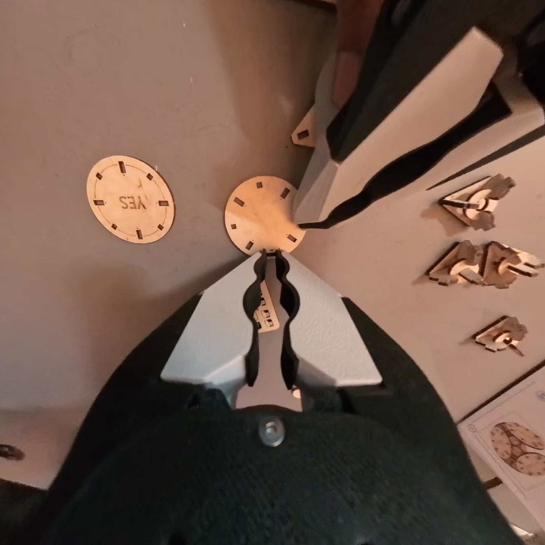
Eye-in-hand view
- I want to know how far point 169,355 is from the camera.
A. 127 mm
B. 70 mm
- B. 70 mm
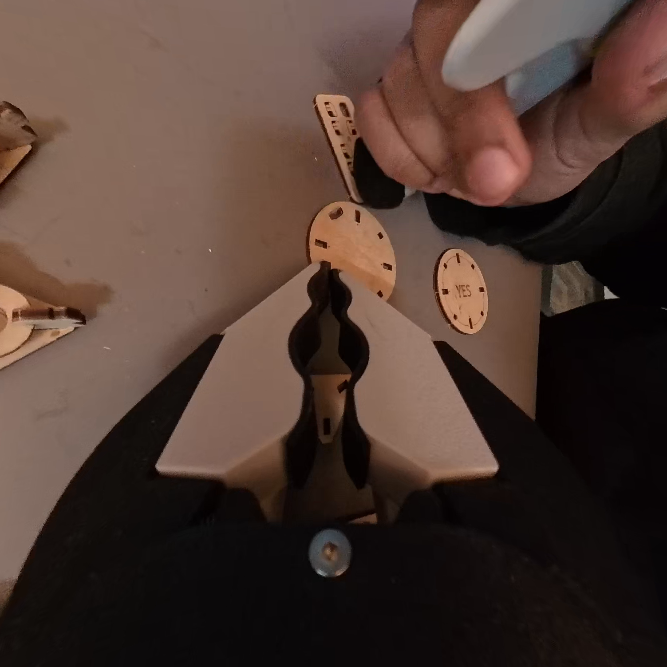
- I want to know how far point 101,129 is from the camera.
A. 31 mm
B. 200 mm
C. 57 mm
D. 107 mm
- D. 107 mm
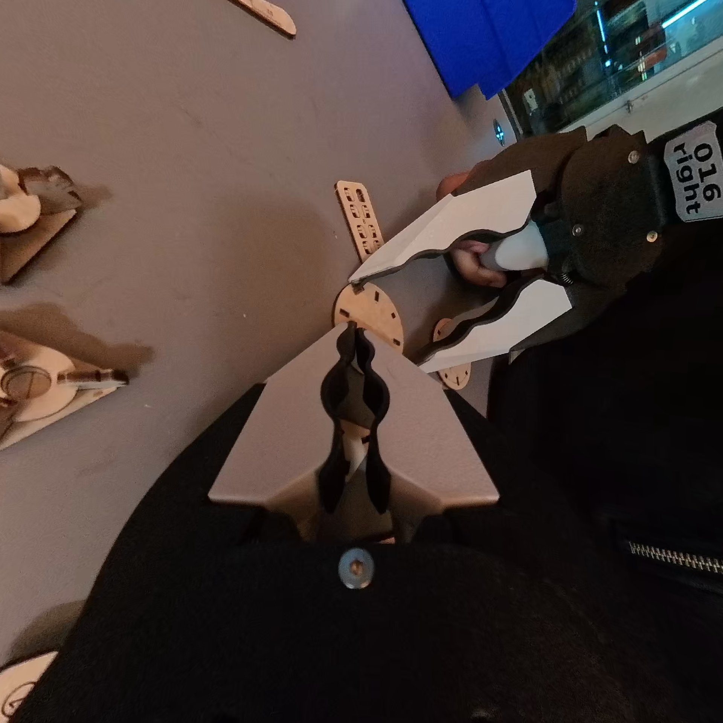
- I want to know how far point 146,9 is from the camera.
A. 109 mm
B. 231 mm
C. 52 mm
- A. 109 mm
